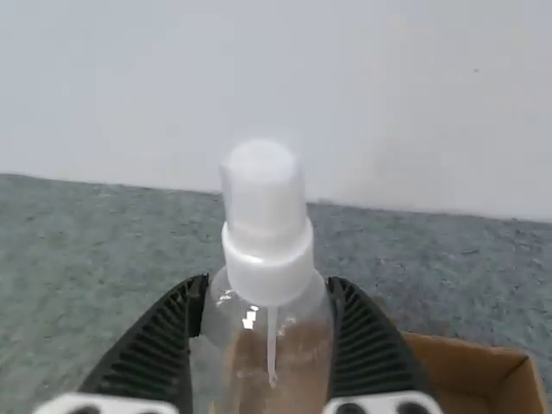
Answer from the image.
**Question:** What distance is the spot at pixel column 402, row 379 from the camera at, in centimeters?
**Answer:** approx. 8.3 cm

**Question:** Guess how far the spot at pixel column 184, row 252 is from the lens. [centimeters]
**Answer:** approx. 38.0 cm

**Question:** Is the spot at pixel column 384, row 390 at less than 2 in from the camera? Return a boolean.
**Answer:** false

